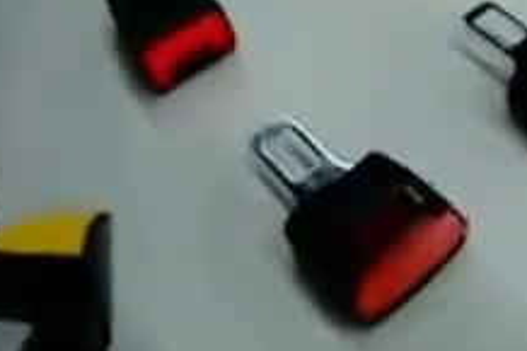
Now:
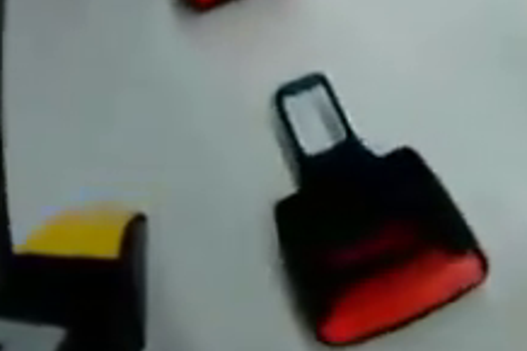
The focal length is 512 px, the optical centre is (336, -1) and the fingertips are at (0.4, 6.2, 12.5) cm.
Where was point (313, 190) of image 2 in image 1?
[306, 205]
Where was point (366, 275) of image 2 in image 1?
[377, 254]
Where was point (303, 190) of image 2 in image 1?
[298, 207]
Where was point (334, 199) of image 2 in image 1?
[331, 203]
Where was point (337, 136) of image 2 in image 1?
[313, 164]
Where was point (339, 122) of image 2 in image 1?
[312, 152]
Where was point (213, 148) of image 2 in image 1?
[209, 200]
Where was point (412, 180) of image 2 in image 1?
[387, 173]
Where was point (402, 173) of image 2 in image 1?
[376, 170]
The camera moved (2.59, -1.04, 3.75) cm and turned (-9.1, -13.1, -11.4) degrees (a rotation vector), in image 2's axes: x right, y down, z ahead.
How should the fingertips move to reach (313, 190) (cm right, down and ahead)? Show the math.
In image 1: (306, 205)
Lens distortion: noticeable, but triangulation still works here
Corrected for the turn = (306, 205) rotated by (9.1, 13.1, 11.4) degrees = (391, 118)
Disparity in x = 391 - 313 = 78 px
Pixels from centre = 391 - 336 = 55 px
Depth = (focal length * move right - pixels from centre * move ahead) / disparity = (512 * 2.59 - 55 * 3.75) / 78 = (1326.08 - 206.25) / 78 = 1119.83 / 78 = 14.4 cm
Right of the camera ≈ -0.7 cm
Down from the camera ≈ 5.6 cm
From the fingertips = (right, down, depth) - fingertips = (-0.7, 5.6, 14.4) - (0.4, 6.2, 12.5) = (-1.1, -0.6, 1.9) cm
Between the fingers? no
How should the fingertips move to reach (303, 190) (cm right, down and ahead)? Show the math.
In image 1: (298, 207)
Lens distortion: noticeable, but triangulation still works here
Corrected for the turn = (298, 207) rotated by (9.1, 13.1, 11.4) degrees = (383, 118)
Disparity in x = 383 - 303 = 80 px
Pixels from centre = 383 - 336 = 47 px
Depth = (focal length * move right - pixels from centre * move ahead) / disparity = (512 * 2.59 - 47 * 3.75) / 80 = (1326.08 - 176.25) / 80 = 1149.83 / 80 = 14.4 cm
Right of the camera ≈ -1.0 cm
Down from the camera ≈ 5.7 cm
From the fingertips = (right, down, depth) - fingertips = (-1.0, 5.7, 14.4) - (0.4, 6.2, 12.5) = (-1.4, -0.5, 1.9) cm
Between the fingers? no
